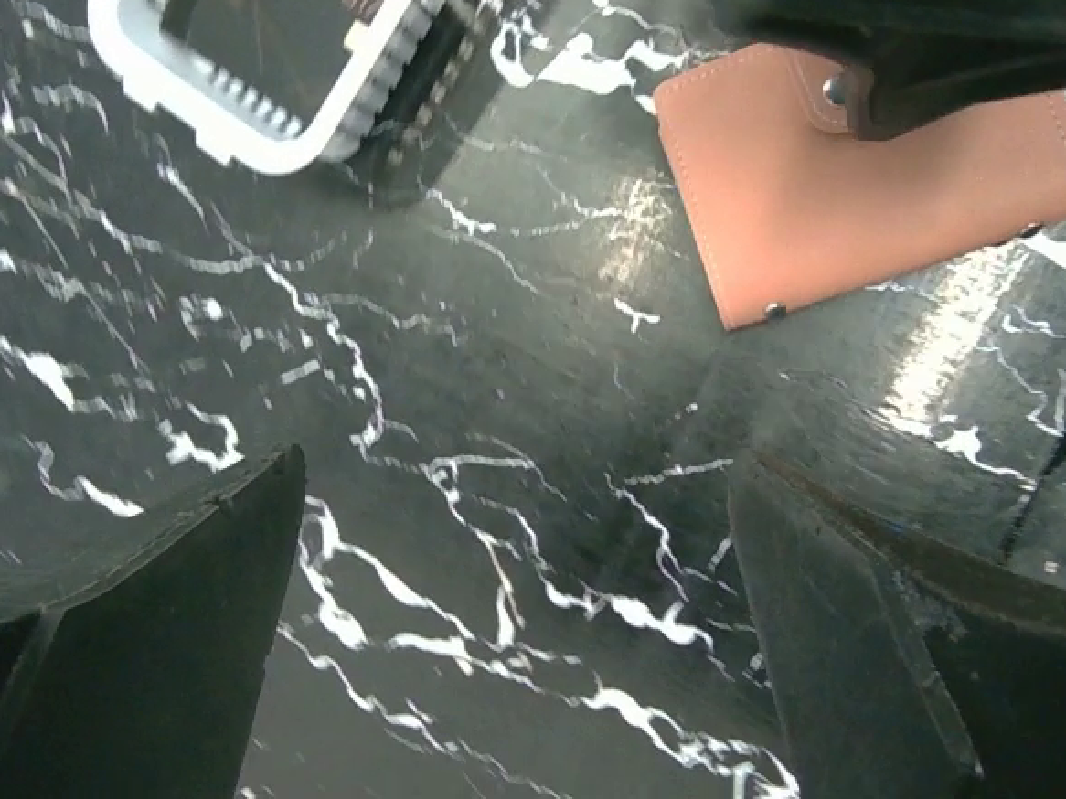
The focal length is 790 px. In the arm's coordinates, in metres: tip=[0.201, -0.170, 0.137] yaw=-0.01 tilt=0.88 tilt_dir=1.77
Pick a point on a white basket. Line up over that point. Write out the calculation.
White basket: at (249, 132)
Where the gripper would land: (605, 409)
Error right in the picture ~ -0.110 m
Error up in the picture ~ 0.091 m
Picture right, in the arm's axes = (cos(yaw), sin(yaw)) = (cos(-0.01), sin(-0.01)) = (1.000, -0.010)
Picture up, in the arm's axes = (-sin(yaw), cos(yaw)) = (0.010, 1.000)
Move = error right * picture right + error up * picture up = -0.110 * (1.000, -0.010) + 0.091 * (0.010, 1.000) = (-0.109, 0.092) m
New position = tip + move = (0.201, -0.170) + (-0.109, 0.092) = (0.092, -0.078) m
Distance to move = sqrt((-0.109)**2 + 0.092**2) = 0.143 m
Already lined up (within 0.02 m)? 0.143 >= 0.02, so no
